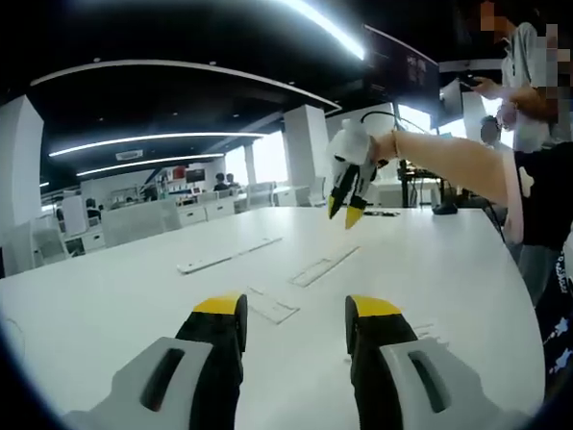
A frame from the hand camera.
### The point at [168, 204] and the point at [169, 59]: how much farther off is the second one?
76.4 cm behind.

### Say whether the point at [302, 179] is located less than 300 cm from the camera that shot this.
No

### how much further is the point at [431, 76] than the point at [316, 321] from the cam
Close to 45.8 cm.

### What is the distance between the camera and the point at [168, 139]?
Approximately 445.0 cm.

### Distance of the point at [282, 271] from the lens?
37.4 cm or so.

